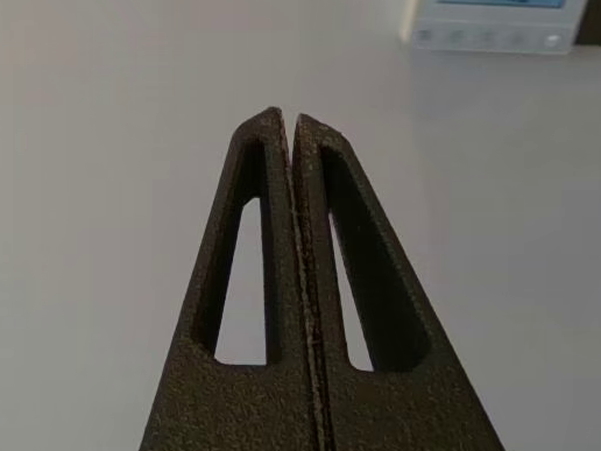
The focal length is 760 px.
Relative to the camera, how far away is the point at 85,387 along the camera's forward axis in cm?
51.0

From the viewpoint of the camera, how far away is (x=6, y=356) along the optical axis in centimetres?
48.2

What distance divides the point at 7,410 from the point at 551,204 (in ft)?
1.251

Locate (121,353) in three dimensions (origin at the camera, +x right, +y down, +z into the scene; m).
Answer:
(-0.118, 0.084, 0.497)

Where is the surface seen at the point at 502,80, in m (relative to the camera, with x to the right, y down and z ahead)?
(0.111, -0.080, 0.426)

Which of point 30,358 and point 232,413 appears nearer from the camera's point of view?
point 232,413

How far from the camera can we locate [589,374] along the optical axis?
585 millimetres

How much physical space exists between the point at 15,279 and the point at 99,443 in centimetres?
15.9

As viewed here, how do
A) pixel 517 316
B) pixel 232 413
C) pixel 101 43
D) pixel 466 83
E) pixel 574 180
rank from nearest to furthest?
pixel 232 413 → pixel 101 43 → pixel 466 83 → pixel 574 180 → pixel 517 316

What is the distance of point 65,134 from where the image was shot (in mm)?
397

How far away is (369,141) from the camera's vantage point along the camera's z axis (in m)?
0.437

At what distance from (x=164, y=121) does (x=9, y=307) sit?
0.161 m

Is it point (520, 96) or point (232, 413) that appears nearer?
point (232, 413)

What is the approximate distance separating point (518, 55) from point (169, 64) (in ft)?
0.621

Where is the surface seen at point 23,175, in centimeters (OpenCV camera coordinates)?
(-15.4, -2.7, 40.7)

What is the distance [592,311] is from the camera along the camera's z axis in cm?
54.7

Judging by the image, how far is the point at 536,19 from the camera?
39.1 cm

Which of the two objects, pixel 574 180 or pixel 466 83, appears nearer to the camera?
pixel 466 83

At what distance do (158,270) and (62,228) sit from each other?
0.065 m

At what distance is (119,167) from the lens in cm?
41.5

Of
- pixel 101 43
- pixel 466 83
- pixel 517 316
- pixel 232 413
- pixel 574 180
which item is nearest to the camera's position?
pixel 232 413

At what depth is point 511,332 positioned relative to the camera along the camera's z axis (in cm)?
54.5

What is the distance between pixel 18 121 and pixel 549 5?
280mm
